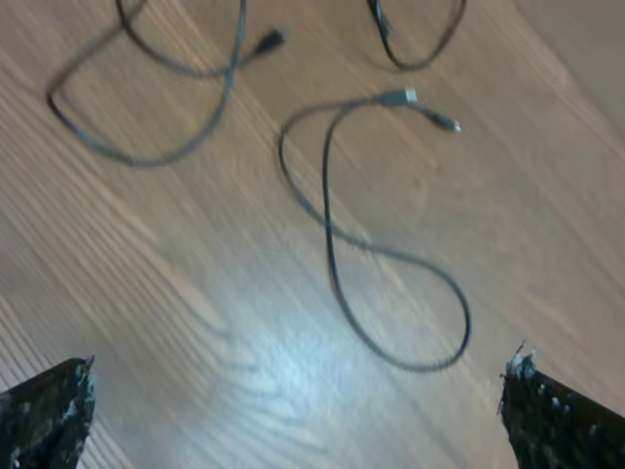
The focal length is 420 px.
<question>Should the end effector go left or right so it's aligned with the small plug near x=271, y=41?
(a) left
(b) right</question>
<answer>(a) left</answer>
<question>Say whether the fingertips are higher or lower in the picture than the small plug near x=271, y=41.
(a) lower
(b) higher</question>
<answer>(a) lower</answer>
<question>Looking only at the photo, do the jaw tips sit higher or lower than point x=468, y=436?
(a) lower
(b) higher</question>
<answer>(b) higher</answer>
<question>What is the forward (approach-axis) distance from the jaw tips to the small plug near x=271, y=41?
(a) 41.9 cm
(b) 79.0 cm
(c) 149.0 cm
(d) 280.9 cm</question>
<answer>(a) 41.9 cm</answer>
